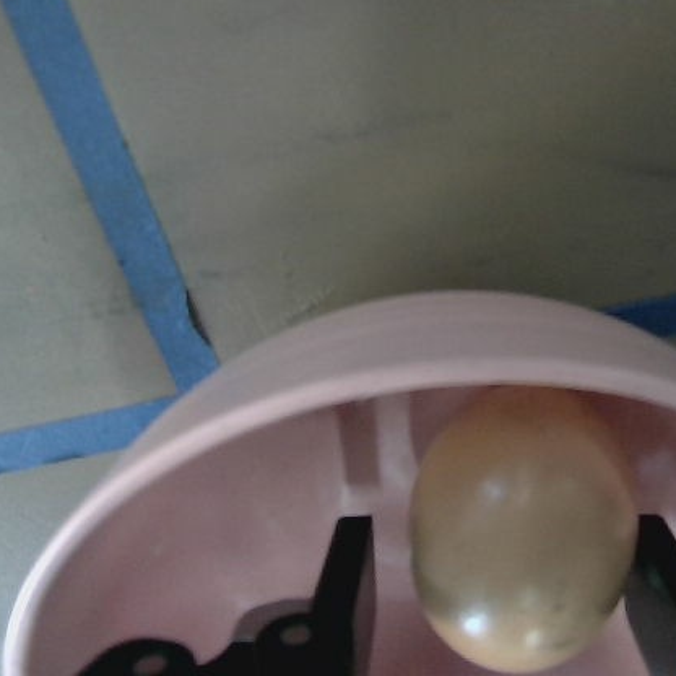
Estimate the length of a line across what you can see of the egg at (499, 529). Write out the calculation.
Actual size ~ 3.9 cm
Edge pixels: (410, 529), (636, 529)
Apparent size = 636 - 410 = 226 px
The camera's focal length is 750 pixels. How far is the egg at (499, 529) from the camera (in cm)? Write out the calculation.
Depth = focal length * actual size / apparent size = 750 * 3.9 / 226 = 12.9 cm
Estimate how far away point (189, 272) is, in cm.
13.7
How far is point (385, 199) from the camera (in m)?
0.133
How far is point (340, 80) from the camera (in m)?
0.123
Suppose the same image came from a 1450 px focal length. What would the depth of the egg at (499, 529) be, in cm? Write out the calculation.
Depth = focal length * actual size / apparent size = 1450 * 3.9 / 226 = 25.0 cm
